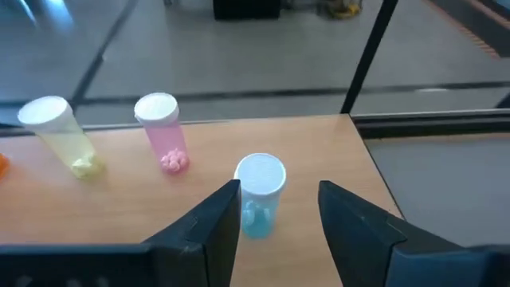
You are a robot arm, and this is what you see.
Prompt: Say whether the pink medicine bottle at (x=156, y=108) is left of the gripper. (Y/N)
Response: Y

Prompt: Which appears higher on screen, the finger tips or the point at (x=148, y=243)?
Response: the finger tips

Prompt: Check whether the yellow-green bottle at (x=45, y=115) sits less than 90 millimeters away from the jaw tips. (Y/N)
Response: N

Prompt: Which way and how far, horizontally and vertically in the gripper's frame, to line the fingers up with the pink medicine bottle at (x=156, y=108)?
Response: left 0.074 meters / up 0.022 meters

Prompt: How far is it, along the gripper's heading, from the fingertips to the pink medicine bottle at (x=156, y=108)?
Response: ~0.064 meters

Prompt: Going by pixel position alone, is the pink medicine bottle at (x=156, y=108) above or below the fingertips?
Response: above

